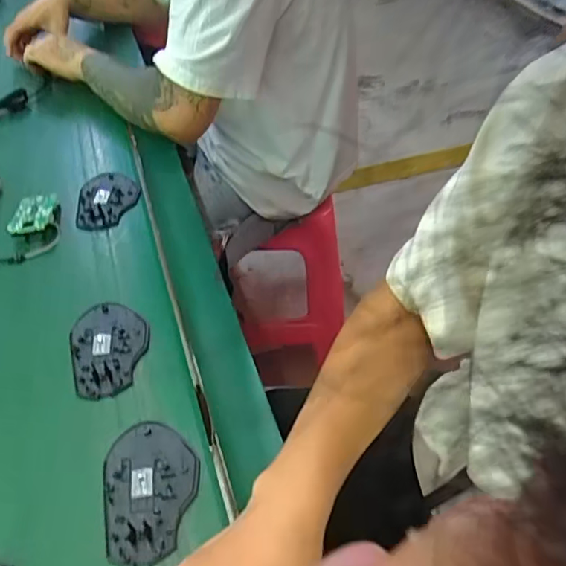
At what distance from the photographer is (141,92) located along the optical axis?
719 millimetres

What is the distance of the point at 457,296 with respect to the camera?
15.44 inches

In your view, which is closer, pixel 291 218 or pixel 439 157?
pixel 291 218

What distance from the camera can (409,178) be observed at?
80.75 inches

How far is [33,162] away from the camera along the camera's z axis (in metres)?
0.822

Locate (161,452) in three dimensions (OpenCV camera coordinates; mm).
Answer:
(-100, 139, 425)

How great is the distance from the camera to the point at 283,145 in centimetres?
103.6

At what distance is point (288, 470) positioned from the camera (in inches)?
14.68

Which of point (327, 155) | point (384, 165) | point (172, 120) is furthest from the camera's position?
point (384, 165)

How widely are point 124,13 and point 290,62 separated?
1.688 feet

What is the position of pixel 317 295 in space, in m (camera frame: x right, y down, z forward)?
(0.081, 0.031, 1.222)

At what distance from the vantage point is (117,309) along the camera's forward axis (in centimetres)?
53.7

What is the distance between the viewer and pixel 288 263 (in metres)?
1.645

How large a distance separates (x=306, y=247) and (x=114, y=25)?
25.53 inches

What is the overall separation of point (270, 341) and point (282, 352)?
0.141 ft

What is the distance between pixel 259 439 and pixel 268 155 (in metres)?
0.681

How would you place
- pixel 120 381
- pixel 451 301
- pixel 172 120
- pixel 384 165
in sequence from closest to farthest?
pixel 451 301
pixel 120 381
pixel 172 120
pixel 384 165

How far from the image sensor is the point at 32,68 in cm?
92.0

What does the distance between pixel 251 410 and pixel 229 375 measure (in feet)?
0.121

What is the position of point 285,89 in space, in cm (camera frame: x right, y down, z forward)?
(0.5, -32.8, 90.8)

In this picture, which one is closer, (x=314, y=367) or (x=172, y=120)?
(x=172, y=120)

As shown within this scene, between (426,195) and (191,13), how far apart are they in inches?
59.94

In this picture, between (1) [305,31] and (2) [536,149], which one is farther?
(1) [305,31]
